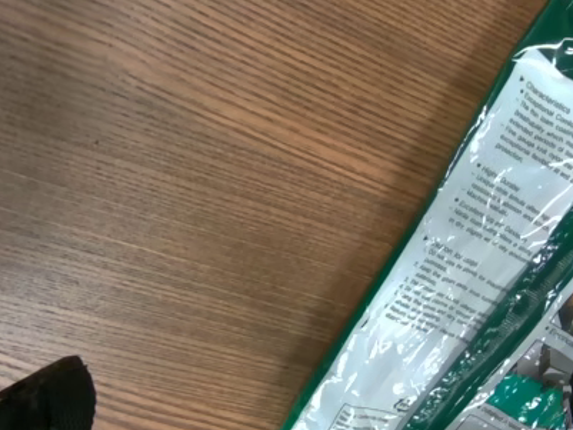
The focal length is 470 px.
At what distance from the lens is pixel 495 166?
16.7 centimetres

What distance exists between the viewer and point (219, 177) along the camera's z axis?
182 mm

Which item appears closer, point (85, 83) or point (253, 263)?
point (85, 83)

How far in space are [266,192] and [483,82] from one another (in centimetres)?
9.4

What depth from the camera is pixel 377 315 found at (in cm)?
18.4

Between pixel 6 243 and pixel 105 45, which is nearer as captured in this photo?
pixel 105 45

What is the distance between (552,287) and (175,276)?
15.4 cm

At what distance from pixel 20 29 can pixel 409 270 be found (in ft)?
0.533

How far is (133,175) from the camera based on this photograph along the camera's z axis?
0.182 m

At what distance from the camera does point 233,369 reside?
0.678ft

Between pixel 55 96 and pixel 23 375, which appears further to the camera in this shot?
pixel 23 375

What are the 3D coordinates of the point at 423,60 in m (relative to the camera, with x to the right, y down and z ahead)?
(0.052, -0.058, 0.170)

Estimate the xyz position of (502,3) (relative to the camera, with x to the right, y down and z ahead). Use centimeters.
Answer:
(8.0, -7.9, 16.4)

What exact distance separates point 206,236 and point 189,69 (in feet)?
0.208

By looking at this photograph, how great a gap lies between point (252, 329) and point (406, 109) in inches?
4.38

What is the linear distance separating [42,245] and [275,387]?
0.371ft

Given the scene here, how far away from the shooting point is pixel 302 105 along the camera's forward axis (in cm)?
17.4

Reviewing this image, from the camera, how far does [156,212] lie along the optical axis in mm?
186

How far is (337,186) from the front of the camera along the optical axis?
0.184m

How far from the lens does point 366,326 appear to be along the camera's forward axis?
0.185m

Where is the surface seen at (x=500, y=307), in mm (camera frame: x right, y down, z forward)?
(89, 39, 184)
